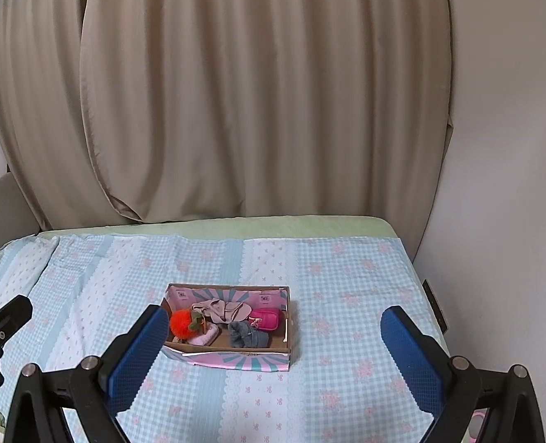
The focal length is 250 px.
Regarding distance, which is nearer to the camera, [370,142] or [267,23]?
[267,23]

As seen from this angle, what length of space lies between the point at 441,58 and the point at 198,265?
1.06 metres

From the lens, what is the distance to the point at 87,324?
574 millimetres

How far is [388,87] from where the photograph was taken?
2.394 ft

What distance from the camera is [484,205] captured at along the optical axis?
1.767ft

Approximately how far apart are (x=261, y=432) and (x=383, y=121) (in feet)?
3.28

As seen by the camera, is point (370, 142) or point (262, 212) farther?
point (262, 212)

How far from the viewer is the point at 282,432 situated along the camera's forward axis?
1.225 feet

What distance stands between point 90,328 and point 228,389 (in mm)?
470

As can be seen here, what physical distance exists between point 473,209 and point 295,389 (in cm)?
71.1

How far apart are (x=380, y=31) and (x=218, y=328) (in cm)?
102.6

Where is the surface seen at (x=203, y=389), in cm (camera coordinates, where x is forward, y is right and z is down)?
(45.5, -15.6, 37.2)

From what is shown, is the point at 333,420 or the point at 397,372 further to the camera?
the point at 397,372

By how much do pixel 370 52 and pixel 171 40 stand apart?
26.48 inches

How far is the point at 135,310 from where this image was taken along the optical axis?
63.0cm

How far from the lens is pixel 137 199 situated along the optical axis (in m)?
0.91

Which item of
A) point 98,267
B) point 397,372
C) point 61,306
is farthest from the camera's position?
point 98,267

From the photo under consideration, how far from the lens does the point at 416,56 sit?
0.60m

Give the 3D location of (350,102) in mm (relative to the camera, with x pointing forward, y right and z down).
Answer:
(778, 265, -414)

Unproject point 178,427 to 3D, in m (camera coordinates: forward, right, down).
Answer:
(0.373, -0.202, 0.434)

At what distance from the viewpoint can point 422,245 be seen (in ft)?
3.08

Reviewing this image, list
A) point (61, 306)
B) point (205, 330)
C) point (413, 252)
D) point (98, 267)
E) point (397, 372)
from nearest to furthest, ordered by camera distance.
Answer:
point (397, 372) → point (205, 330) → point (61, 306) → point (98, 267) → point (413, 252)

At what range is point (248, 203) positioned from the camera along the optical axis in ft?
3.34
